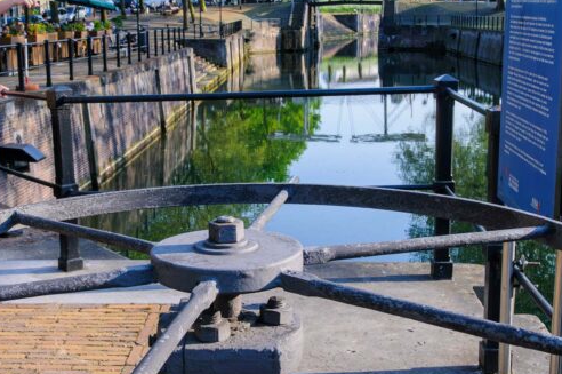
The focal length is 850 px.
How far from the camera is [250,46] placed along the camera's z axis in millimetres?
51273

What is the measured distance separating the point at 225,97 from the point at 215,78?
29699 mm

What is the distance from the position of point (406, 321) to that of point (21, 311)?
1.82m

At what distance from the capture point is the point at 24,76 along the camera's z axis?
43.4 ft

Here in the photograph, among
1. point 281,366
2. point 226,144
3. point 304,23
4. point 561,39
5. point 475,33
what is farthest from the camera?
point 304,23

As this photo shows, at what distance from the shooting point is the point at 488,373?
3398mm

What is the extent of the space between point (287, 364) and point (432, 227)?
11.0 metres

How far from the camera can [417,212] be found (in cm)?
217

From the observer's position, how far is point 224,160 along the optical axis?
19813mm

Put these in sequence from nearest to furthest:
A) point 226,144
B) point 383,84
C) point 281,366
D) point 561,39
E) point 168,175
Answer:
point 281,366 → point 561,39 → point 168,175 → point 226,144 → point 383,84

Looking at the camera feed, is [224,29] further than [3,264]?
Yes

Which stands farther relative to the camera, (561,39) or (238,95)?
(238,95)

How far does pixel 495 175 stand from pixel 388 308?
90.7 inches

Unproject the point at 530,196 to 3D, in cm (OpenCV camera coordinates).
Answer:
(86, 3, 301)

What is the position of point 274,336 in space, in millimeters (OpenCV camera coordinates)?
(-11, 263, 1499)

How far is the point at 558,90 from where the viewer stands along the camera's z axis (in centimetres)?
272

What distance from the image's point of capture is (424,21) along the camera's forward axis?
6004cm

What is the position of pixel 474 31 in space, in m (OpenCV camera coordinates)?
(9.95, -8.01, 44.55)

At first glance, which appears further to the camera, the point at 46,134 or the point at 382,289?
the point at 46,134

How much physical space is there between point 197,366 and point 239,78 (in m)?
37.5

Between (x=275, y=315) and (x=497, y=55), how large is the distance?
3920 centimetres

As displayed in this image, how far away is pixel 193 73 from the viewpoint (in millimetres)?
30907

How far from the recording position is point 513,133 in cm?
325
